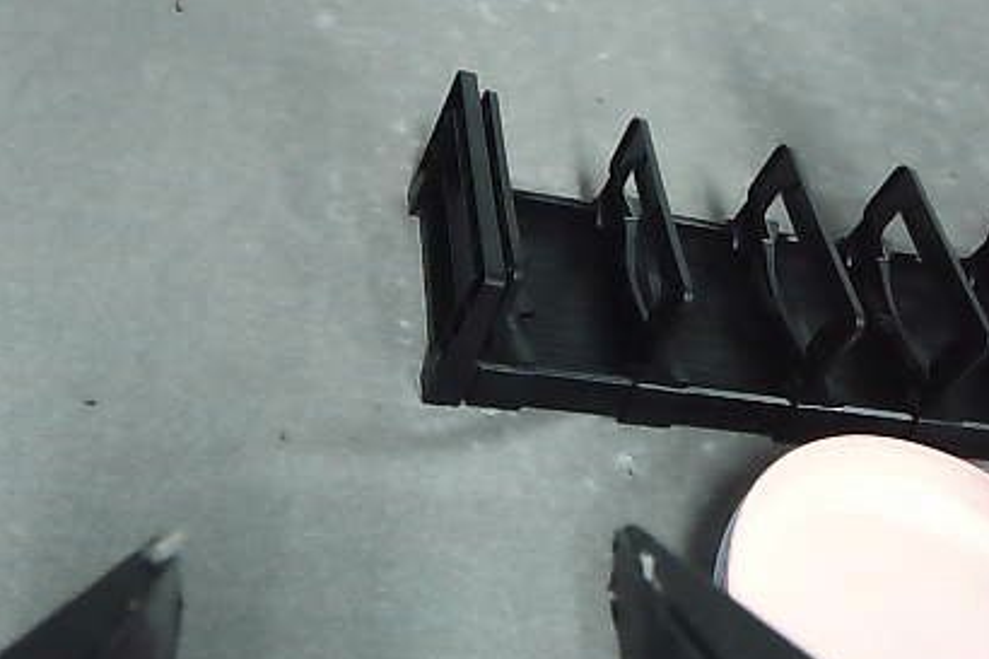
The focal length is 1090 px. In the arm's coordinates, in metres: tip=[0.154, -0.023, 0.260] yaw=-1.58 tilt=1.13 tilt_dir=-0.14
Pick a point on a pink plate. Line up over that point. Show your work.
Pink plate: at (903, 566)
Going straight down, the gripper lands: below the image
Offset right in the image: about 0.274 m
Offset up in the image: about 0.168 m
Image right, in the arm's axes = (cos(yaw), sin(yaw)) = (cos(-1.58), sin(-1.58)) = (-0.009, -1.000)
Image up, in the arm's axes = (-sin(yaw), cos(yaw)) = (1.000, -0.009)
Move = offset right * image right + offset up * image up = 0.274 * (-0.009, -1.000) + 0.168 * (1.000, -0.009) = (0.166, -0.276) m
Target = tip + move = (0.154, -0.023) + (0.166, -0.276) = (0.320, -0.299) m
Length of the move = sqrt(0.166^2 + (-0.276)^2) = 0.322 m
Lined up already (within 0.02 m)? 0.322 >= 0.02, so no
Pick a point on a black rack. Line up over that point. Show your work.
Black rack: at (618, 307)
Going straight down, the gripper lands: below the image
Offset right in the image: about 0.160 m
Offset up in the image: about 0.274 m
Image right, in the arm's axes = (cos(yaw), sin(yaw)) = (cos(-1.58), sin(-1.58)) = (-0.009, -1.000)
Image up, in the arm's axes = (-sin(yaw), cos(yaw)) = (1.000, -0.009)
Move = offset right * image right + offset up * image up = 0.160 * (-0.009, -1.000) + 0.274 * (1.000, -0.009) = (0.273, -0.162) m
Target = tip + move = (0.154, -0.023) + (0.273, -0.162) = (0.427, -0.185) m
Length of the move = sqrt(0.273^2 + (-0.162)^2) = 0.317 m
Lined up already (within 0.02 m)? 0.317 >= 0.02, so no
